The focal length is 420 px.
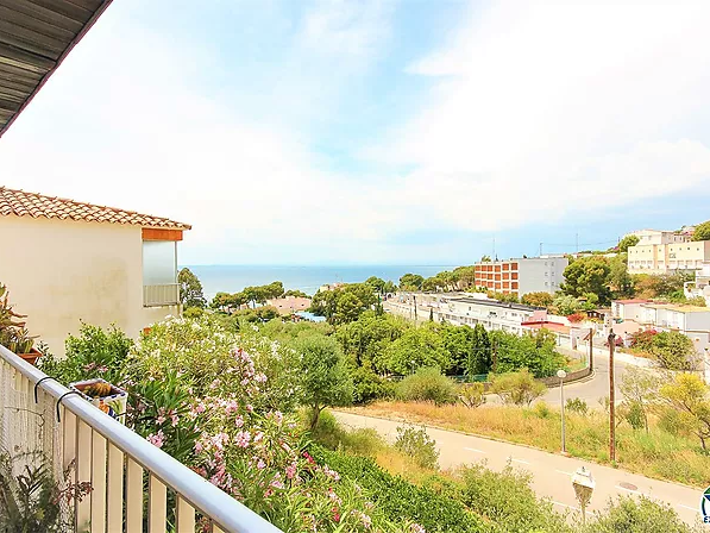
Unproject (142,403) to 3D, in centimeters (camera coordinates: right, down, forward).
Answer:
(-108, 69, 207)

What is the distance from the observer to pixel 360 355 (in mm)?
22018

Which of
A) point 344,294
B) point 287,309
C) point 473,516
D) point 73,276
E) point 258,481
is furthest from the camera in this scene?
point 287,309

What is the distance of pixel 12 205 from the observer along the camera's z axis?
21.0ft

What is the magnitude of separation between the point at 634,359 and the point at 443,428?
14694 mm

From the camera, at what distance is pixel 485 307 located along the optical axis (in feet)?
107

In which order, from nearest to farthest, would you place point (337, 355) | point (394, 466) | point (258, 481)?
point (258, 481) < point (394, 466) < point (337, 355)

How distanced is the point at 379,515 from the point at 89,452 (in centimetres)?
384

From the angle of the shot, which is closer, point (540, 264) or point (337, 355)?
point (337, 355)

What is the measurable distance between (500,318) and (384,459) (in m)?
24.3

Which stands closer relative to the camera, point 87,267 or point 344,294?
point 87,267

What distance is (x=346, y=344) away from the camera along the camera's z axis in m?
22.1

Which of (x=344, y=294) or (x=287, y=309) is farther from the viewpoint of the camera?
(x=287, y=309)

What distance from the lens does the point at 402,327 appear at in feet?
78.3

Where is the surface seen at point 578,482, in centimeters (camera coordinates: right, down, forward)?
(367, 356, 709)

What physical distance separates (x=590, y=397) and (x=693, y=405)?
527 cm

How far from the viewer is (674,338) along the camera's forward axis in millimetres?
22074

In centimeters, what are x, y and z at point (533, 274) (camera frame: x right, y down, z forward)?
(1907, 85, 4601)

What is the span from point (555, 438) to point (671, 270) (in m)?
34.2

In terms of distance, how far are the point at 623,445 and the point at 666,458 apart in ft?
3.10

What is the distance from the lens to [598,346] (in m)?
25.5

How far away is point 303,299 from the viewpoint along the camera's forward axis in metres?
44.0

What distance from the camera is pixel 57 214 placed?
648cm
